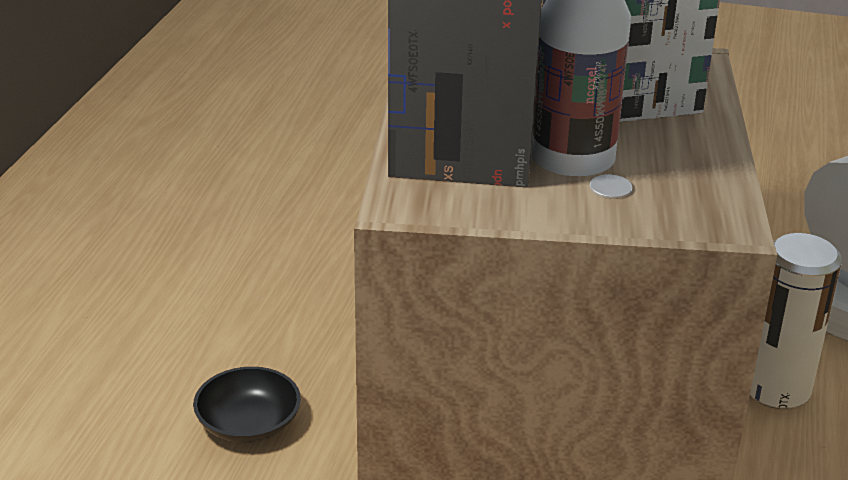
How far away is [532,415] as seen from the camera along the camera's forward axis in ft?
2.738

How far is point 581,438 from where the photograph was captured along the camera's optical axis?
2.761 feet

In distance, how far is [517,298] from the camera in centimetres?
78.6

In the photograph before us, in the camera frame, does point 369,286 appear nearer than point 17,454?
Yes

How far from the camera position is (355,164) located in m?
1.337

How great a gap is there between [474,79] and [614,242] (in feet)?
0.408

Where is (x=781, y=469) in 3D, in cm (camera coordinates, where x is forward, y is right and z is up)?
(97.8, 26.2, -16.8)

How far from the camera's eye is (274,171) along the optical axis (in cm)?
132.3

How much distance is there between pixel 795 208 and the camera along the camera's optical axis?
4.204 ft

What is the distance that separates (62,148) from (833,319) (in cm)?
76.6

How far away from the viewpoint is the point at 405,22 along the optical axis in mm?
760

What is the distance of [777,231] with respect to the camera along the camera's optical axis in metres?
1.247

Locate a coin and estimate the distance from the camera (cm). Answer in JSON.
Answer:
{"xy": [611, 186], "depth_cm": 81.0}

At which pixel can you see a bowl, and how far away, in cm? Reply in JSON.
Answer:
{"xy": [247, 403], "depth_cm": 102.4}

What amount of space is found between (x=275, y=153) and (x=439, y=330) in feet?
1.933

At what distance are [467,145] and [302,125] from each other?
626mm

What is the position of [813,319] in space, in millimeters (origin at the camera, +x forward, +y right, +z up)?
(983, 287, -59)

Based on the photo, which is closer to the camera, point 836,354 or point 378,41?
point 836,354

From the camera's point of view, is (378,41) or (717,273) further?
(378,41)
